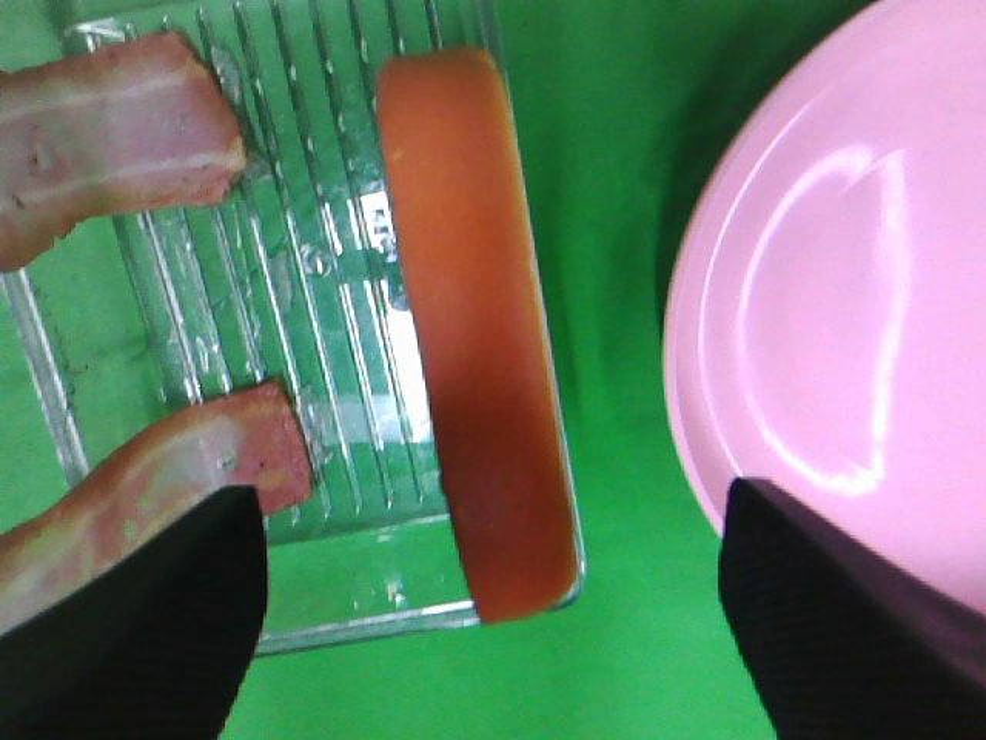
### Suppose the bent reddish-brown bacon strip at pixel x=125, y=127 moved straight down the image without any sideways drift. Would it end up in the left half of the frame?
yes

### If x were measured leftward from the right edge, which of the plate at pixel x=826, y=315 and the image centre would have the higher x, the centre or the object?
the centre

